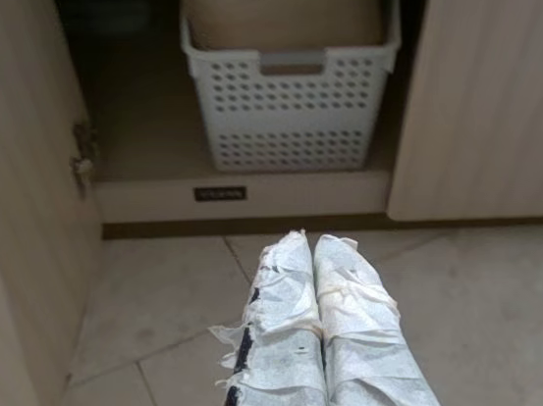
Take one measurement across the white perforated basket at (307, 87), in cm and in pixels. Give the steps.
Real size ≈ 23.6 cm
Endpoints: (200, 104), (387, 75)
Size in pixels = √((387 − 200)² + (104 − 75)²) = 189 px
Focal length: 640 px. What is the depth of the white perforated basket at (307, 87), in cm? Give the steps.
Distance = focal length × real size / size in pixels = 640 × 23.6 / 189 = 79.9 cm
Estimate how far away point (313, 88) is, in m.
0.80
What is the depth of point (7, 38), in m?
0.60
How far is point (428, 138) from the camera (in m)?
0.77
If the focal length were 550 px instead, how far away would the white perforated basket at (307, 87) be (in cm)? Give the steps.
Distance = focal length × real size / size in pixels = 550 × 23.6 / 189 = 68.7 cm
